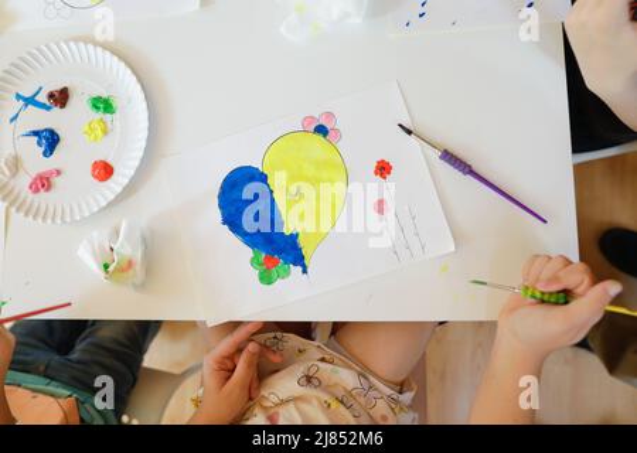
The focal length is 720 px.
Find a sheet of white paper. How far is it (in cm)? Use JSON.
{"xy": [351, 224], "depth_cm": 83.8}
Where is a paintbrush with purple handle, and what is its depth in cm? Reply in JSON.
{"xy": [472, 173], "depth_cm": 81.9}
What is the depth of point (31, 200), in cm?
86.9
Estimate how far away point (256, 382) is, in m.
0.972
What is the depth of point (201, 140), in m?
0.867
